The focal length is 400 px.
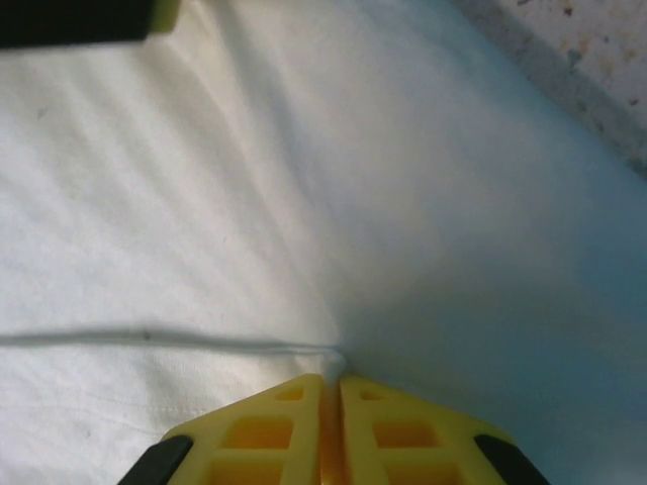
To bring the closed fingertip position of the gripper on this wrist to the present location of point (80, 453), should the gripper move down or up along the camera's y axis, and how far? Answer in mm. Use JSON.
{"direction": "down", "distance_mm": 36}

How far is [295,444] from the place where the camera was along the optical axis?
0.061 meters

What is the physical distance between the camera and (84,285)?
0.403ft

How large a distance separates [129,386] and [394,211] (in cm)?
9.5

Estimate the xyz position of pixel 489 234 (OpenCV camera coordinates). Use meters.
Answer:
(0.034, -0.002, 0.081)

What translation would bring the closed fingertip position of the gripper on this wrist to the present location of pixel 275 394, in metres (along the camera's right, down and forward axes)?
(-0.011, -0.005, -0.014)

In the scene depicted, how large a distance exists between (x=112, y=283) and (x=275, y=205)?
6.1 cm

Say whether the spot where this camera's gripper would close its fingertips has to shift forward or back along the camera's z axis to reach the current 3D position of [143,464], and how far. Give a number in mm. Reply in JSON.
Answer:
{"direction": "back", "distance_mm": 37}

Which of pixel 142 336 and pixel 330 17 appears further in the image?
pixel 142 336

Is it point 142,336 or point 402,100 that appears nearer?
point 402,100

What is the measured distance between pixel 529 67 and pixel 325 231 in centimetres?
5.3

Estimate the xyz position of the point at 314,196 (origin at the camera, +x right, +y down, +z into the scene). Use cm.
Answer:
(-0.2, -1.1, 9.1)

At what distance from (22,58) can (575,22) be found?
13.2 cm

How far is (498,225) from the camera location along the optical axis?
0.264 feet

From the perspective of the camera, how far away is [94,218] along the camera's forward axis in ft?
0.380

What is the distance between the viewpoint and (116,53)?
3.89 inches

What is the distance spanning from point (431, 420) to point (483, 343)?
0.084 feet

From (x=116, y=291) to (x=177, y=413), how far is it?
0.041 metres

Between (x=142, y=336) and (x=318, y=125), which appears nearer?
(x=318, y=125)

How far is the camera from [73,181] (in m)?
0.115

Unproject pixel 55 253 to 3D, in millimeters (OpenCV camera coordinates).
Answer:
(-85, 2, 123)

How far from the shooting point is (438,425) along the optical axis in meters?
0.067

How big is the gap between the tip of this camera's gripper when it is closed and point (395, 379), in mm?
16

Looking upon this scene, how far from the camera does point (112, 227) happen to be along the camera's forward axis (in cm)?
11.4

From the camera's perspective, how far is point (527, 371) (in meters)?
0.085
